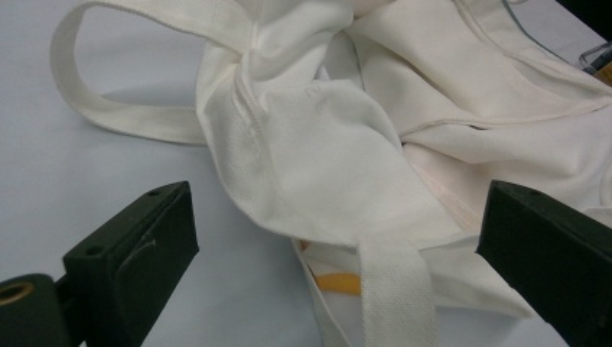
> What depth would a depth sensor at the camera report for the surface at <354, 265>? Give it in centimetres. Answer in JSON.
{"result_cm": 16.0}
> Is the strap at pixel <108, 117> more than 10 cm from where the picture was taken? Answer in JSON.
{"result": true}
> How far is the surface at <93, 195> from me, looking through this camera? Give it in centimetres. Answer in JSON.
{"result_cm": 18.0}
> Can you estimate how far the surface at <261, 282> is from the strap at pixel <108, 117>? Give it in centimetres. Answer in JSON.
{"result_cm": 14.0}
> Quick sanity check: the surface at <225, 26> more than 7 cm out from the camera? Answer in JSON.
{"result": true}
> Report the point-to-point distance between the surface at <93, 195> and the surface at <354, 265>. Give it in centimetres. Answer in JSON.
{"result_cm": 15.4}
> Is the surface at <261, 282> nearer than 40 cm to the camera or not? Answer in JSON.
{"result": true}
